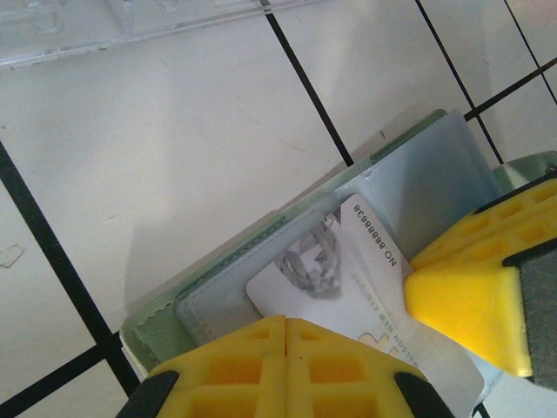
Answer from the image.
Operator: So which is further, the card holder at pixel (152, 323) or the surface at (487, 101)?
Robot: the surface at (487, 101)
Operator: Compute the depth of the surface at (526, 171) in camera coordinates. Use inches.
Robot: 6.5 inches
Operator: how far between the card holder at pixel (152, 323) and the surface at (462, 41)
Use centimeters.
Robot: 21.4 centimeters
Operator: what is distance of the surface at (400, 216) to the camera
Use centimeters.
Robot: 12.8 centimeters
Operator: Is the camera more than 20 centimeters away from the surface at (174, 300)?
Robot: no
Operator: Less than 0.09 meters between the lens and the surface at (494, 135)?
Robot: no
